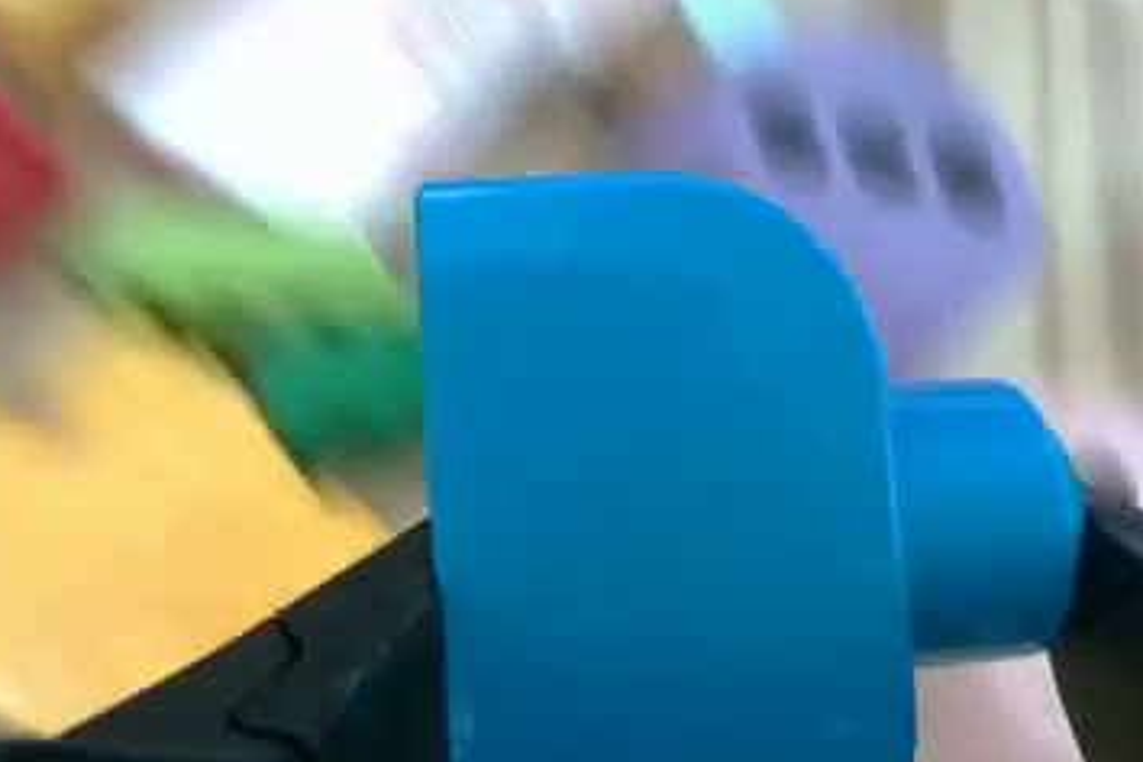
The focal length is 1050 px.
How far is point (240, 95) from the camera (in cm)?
25.3
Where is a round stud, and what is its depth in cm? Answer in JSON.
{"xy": [989, 518], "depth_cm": 8.7}
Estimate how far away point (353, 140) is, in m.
0.259
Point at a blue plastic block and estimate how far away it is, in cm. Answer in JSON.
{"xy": [666, 550], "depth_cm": 8.0}
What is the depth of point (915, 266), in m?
0.217
